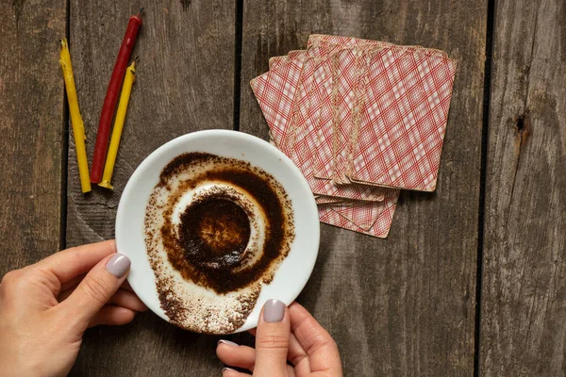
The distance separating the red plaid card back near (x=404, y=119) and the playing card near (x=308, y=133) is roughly 2.5 in.
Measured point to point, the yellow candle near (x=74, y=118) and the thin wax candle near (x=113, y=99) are 1.1 in apart.
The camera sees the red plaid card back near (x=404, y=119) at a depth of 19.7 in.
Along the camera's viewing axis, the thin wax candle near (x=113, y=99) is 19.6 in out.
